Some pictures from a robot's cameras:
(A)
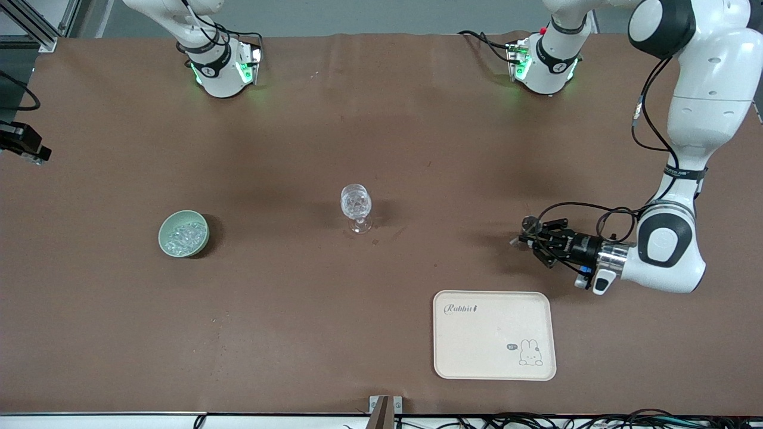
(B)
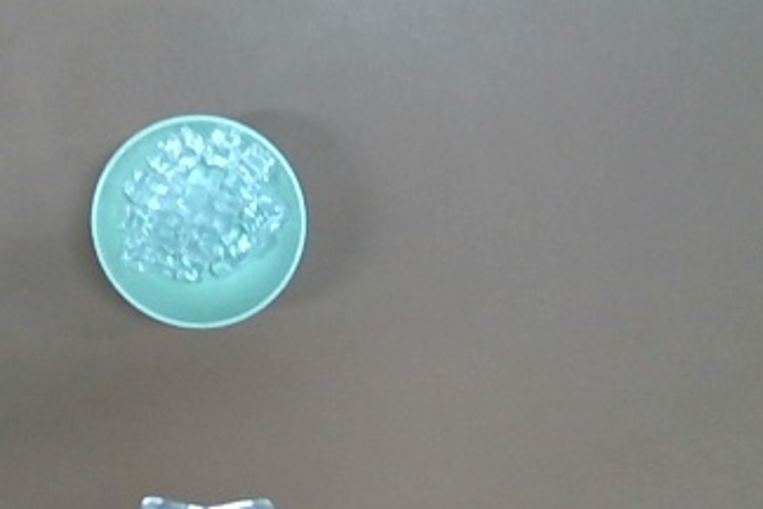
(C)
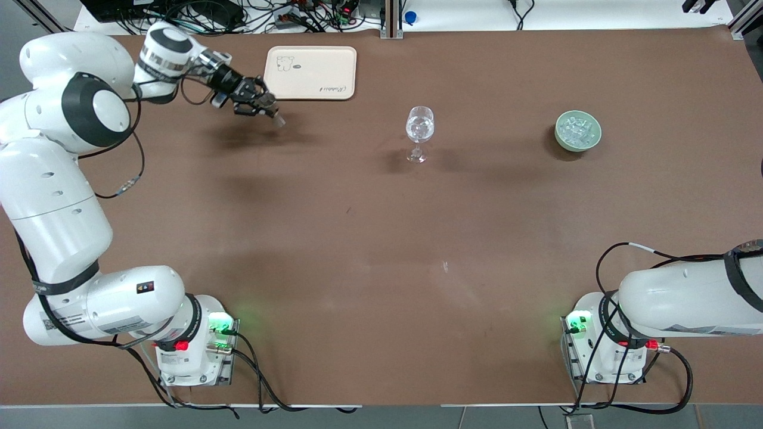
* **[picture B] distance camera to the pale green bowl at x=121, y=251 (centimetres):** 59.1
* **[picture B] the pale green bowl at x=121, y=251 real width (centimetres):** 13.7
